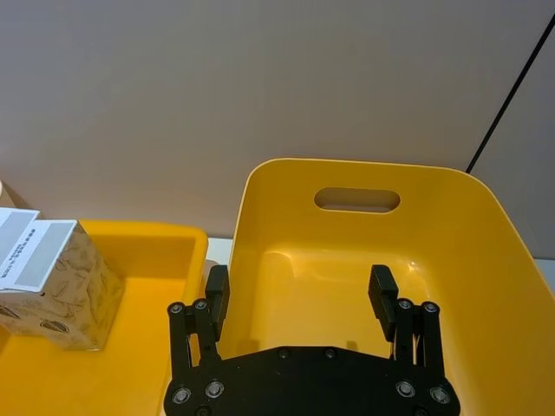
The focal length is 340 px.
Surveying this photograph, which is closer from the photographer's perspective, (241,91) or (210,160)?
(241,91)

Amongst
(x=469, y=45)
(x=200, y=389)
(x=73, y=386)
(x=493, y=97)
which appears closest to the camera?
(x=200, y=389)

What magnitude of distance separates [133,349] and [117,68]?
0.228 m

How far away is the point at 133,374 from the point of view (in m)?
0.277

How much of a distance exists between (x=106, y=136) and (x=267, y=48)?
16.1 cm

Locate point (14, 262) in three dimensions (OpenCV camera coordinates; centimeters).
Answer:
(-17.9, 3.7, 22.8)

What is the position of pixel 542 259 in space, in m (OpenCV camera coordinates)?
(0.294, 0.058, 0.376)

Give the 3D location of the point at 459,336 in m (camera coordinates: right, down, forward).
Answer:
(0.161, 0.115, 0.302)

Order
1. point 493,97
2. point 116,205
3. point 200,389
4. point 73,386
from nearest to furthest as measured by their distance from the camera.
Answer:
1. point 200,389
2. point 493,97
3. point 73,386
4. point 116,205

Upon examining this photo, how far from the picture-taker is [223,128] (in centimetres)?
28.2

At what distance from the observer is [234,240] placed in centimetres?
21.9

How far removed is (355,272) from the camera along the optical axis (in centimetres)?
35.7

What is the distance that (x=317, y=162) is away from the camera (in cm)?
29.6

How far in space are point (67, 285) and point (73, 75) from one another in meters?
0.156

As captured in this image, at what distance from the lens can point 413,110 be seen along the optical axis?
260 millimetres

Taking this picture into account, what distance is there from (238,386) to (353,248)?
0.899ft

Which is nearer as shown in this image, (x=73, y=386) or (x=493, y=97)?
(x=493, y=97)

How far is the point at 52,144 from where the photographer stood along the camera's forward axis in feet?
0.993

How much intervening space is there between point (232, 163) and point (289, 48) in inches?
4.48

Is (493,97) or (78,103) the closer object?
(493,97)

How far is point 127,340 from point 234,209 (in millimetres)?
154

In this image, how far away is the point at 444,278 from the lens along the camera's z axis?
1.094 feet

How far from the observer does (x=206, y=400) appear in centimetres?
10.6
